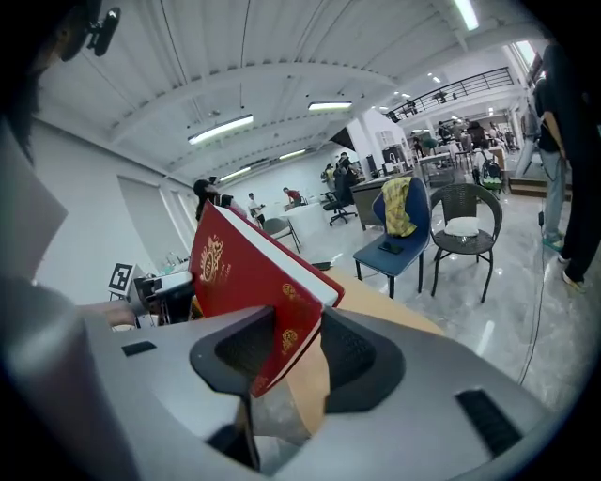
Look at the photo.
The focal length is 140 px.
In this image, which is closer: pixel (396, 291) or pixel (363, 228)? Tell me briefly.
It's pixel (396, 291).
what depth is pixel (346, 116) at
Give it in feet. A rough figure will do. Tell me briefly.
Looks like 12 ft.
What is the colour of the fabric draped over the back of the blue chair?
Mostly yellow.
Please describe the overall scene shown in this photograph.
The photograph shows a large, bright indoor workspace with a pale ceiling, strip lights and a glossy floor, seen through a wide-angle lens. A gripper is in the foreground at a table, with chairs nearby. Several people and further furniture are visible in the background, beneath a railed upper level.
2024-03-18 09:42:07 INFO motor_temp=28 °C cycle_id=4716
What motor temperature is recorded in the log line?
The recorded motor temperature is 28 °C.
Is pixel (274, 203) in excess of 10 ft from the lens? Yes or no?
yes
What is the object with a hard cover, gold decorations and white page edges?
A book.
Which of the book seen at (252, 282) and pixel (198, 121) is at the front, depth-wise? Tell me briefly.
Looks like the book seen at (252, 282).
